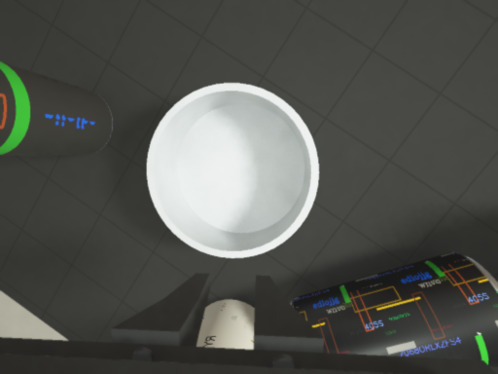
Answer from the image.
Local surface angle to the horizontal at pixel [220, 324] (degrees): 90 degrees
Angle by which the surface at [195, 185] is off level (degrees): 0 degrees
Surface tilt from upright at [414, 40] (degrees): 90 degrees
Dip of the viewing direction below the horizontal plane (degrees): 80 degrees
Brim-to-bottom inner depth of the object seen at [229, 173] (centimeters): 3.8 centimeters
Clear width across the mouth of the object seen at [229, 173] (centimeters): 10.2 centimeters
